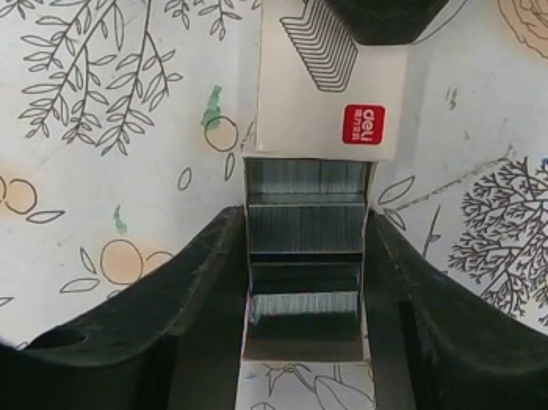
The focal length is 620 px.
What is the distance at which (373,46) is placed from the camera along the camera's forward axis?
119 mm

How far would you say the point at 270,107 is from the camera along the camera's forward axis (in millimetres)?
126

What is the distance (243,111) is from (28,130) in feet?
0.165

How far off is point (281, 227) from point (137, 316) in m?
0.058

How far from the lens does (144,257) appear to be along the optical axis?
15.8 cm

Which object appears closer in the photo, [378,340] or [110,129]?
[378,340]

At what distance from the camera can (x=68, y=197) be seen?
6.00 inches

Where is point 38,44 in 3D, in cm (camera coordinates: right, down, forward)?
(-5.3, -3.6, 13.8)

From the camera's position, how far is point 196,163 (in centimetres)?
14.8

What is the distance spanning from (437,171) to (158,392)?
98mm

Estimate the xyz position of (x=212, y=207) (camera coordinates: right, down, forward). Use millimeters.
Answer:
(-15, 0, 152)

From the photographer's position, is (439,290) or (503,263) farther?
(503,263)

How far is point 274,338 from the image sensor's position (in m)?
0.152

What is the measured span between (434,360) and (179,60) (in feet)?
0.308

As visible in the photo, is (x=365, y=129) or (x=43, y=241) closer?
(x=365, y=129)

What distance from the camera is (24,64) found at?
140 millimetres

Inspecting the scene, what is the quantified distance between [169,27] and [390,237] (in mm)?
66

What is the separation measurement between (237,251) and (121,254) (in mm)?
44

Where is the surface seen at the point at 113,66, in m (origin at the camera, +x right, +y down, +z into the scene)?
(-0.036, -0.031, 0.139)

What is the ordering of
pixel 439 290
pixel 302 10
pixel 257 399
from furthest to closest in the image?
1. pixel 257 399
2. pixel 302 10
3. pixel 439 290

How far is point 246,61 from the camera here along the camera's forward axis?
138 millimetres

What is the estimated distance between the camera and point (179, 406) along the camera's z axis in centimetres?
7.8

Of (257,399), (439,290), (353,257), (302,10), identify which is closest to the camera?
(439,290)
